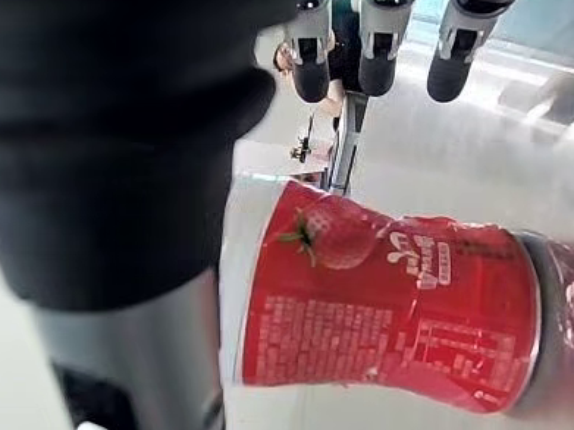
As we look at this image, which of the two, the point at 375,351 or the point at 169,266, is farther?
the point at 375,351

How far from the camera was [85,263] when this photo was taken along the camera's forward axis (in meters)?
0.063

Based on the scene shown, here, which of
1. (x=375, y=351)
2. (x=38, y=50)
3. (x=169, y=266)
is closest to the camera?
(x=38, y=50)

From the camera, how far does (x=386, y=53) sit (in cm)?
16.6

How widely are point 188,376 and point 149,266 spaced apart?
24 mm

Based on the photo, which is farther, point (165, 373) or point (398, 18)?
point (398, 18)

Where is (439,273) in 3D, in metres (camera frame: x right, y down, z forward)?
(0.044, 0.017, 0.127)

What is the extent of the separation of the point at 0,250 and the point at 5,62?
1.12 inches

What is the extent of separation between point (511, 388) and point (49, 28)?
0.147m

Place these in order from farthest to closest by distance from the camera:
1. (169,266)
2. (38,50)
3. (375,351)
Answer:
(375,351), (169,266), (38,50)

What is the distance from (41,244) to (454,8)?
128 millimetres

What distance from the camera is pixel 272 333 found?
0.381ft

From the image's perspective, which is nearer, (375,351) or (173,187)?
(173,187)

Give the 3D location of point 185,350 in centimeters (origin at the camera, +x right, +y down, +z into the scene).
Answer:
(-1.7, 2.2, 7.6)

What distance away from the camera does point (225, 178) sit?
67 mm

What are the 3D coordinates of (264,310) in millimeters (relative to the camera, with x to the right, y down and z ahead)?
(-5, 24, 114)

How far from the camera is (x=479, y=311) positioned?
0.417 ft

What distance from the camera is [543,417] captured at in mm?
176

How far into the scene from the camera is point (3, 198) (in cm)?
5.6

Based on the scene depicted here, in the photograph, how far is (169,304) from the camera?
0.231ft

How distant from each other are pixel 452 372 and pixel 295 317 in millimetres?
51

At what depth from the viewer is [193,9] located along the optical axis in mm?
50

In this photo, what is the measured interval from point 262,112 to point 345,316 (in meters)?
0.069
